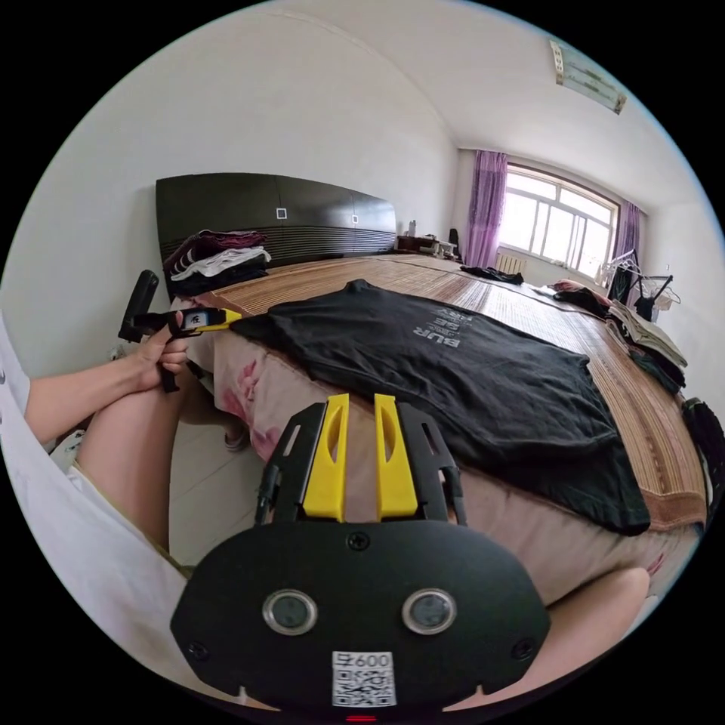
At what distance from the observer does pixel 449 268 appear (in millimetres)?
1519

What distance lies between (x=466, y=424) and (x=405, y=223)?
368.8 centimetres

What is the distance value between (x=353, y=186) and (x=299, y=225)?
102.4cm

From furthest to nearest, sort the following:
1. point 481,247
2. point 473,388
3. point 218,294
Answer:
1. point 481,247
2. point 218,294
3. point 473,388

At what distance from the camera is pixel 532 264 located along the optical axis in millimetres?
3664

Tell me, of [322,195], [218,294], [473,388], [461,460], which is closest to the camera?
[461,460]

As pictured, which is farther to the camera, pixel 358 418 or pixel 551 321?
pixel 551 321

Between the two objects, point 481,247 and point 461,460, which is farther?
point 481,247

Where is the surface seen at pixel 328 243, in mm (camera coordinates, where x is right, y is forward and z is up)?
(-346, 1835, 1268)

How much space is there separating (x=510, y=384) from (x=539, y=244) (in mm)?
5733

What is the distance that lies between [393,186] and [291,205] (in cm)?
194.4

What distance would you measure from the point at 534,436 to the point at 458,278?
1.222 meters

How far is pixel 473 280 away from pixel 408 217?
262.9cm

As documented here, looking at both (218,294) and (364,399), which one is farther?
(218,294)

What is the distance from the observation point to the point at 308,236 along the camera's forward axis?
5.349 feet

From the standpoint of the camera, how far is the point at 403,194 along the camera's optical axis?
2606 millimetres

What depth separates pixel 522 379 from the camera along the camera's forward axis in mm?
345

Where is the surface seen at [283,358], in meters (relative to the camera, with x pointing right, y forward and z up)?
(-0.147, 0.376, 0.031)

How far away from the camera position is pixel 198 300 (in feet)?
2.160

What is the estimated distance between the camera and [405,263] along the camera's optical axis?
1.484 m

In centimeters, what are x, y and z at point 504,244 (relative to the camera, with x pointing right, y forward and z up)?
(326.3, 383.3, 304.7)

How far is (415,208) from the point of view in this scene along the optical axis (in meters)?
2.980

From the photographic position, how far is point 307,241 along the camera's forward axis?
5.407 feet
